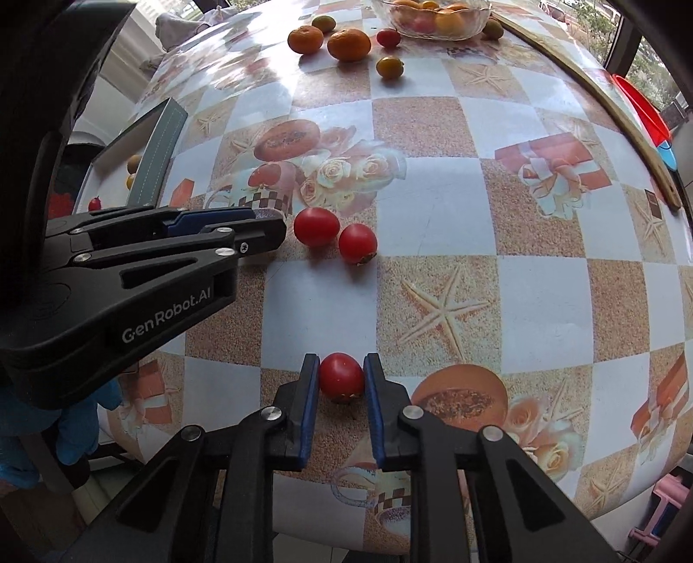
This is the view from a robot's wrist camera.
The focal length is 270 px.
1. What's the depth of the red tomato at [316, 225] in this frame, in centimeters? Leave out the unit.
12.9
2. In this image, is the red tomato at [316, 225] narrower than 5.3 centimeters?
Yep
